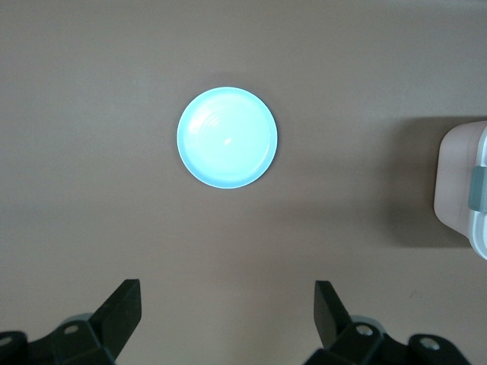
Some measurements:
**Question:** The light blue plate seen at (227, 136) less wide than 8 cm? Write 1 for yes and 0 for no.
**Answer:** 0

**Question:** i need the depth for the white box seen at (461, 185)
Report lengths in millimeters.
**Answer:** 476

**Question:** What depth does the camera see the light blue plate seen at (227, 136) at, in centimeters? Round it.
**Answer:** 55

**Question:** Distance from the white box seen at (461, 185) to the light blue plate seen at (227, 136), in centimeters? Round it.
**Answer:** 40

